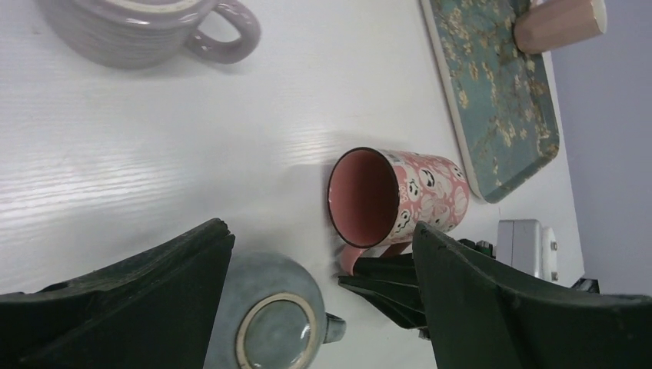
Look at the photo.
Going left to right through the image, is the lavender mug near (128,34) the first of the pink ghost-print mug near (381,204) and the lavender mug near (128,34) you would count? Yes
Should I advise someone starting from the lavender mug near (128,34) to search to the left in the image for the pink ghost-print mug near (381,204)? No
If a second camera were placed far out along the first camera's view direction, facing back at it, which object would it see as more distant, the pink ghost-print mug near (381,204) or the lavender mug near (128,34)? The lavender mug
